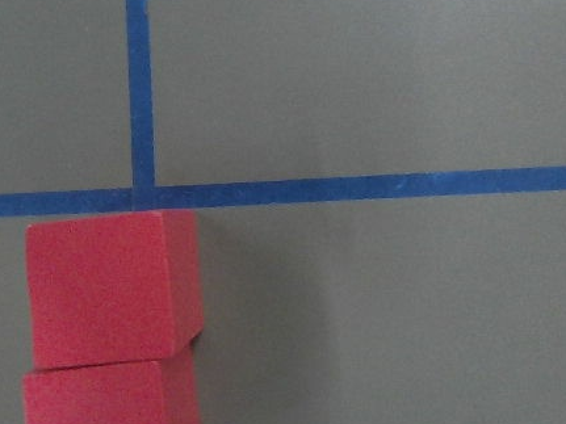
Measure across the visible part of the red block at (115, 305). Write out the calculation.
Actual span ≈ 5.0 cm
Edges: (108, 217), (120, 361)
Span in the image = √((120 − 108)² + (361 − 217)²) = 144 px
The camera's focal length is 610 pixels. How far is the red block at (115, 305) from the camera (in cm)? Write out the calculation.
Distance = focal length × actual span / span in the image = 610 × 5.0 / 144 = 21.2 cm
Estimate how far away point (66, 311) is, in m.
0.212
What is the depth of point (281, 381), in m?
0.252
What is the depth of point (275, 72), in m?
0.264
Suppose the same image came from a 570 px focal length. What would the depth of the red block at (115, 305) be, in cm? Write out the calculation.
Distance = focal length × actual span / span in the image = 570 × 5.0 / 144 = 19.8 cm
